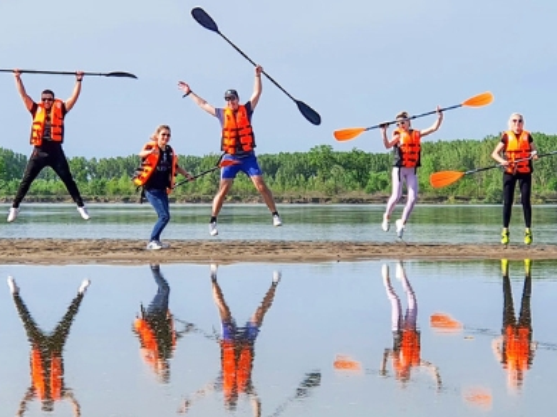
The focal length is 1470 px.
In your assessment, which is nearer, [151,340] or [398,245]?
[151,340]

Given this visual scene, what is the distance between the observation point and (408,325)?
1195cm

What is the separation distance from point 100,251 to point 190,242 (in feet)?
8.04

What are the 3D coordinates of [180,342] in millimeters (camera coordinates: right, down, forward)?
(-726, 990, 10807)

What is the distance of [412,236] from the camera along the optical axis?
28.7 meters

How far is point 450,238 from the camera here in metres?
27.9

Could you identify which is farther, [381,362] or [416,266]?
[416,266]

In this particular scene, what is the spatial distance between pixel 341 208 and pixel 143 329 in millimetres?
52772

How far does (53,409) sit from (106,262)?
1253 centimetres

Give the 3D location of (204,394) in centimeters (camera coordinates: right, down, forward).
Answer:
(-42, 105, 821)

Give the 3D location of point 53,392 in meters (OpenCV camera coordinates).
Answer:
(-1.28, 1.05, 8.29)

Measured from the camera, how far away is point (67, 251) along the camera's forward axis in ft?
72.1

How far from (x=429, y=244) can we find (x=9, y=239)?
7060 millimetres

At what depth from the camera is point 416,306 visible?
1360cm

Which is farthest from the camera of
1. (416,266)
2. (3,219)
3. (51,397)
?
(3,219)

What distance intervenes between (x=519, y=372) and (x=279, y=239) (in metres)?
17.0

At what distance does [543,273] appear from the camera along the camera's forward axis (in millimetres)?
18159

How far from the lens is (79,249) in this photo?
2222cm

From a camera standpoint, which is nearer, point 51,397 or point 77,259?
point 51,397

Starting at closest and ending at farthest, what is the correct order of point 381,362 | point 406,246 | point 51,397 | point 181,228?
point 51,397, point 381,362, point 406,246, point 181,228

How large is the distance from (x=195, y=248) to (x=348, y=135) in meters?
6.80

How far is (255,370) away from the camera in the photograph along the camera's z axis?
30.1 ft

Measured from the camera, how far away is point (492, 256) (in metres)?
21.6
